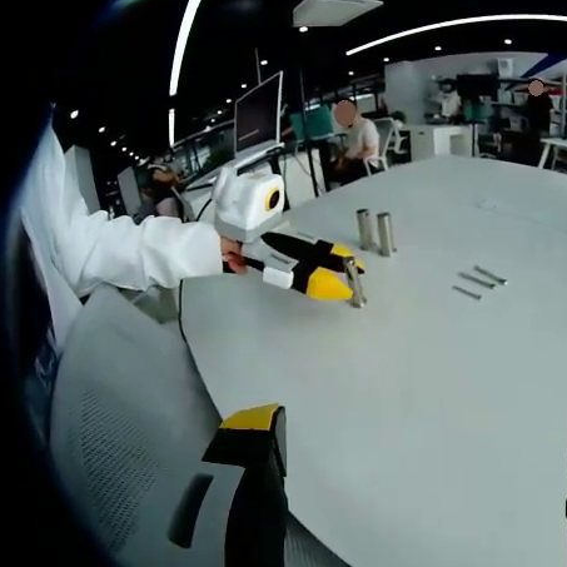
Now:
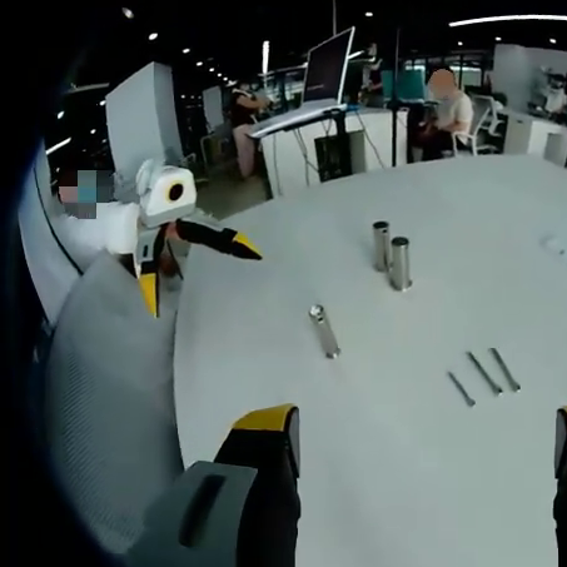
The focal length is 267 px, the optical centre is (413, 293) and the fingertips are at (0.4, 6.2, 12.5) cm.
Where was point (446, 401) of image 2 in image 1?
[457, 301]
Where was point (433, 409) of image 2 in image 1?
[453, 308]
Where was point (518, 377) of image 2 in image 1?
[501, 277]
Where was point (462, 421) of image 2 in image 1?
[473, 311]
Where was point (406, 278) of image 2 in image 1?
[391, 246]
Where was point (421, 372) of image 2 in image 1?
[431, 293]
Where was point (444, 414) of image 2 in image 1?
[459, 310]
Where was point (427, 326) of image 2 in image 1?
[421, 268]
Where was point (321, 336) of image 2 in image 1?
[352, 288]
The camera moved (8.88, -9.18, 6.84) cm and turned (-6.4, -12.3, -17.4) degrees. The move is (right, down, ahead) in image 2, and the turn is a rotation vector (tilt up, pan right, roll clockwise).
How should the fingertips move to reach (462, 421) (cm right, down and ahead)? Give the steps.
Match in image 1: (473, 311)
Lens distortion: too large to triangulate
Estimated depth ~ 20.6 cm
Right of the camera ~ 4.2 cm
Down from the camera ~ 10.8 cm
Offset = (right, down, depth) - fingertips = (4.2, 10.8, 20.6) - (0.4, 6.2, 12.5) = (3.8, 4.6, 8.1) cm
Is that point where the fingertips would close? no
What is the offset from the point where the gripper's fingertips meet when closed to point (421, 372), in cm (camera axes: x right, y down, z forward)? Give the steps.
Match in image 1: (431, 293)
Lens distortion: small
Without the rotation = (431, 293) rotated by (6.4, 12.3, 17.4) degrees = (494, 277)
Disparity in y = 277 - 372 = -95 px
Pixels from centre = 277 - 293 = -16 px
Depth = (focal length * move down - pixels from centre * move ahead) / disparity = (267 * (-9.18) - (-16) * 6.84) / (-95) = (-2451.06 - (-109.44)) / (-95) = -2341.62 / (-95) = 24.6 cm
Right of the camera ~ 0.8 cm
Down from the camera ~ 7.5 cm
Offset = (right, down, depth) - fingertips = (0.8, 7.5, 24.6) - (0.4, 6.2, 12.5) = (0.4, 1.3, 12.1) cm
Is that point where the fingertips would close? no
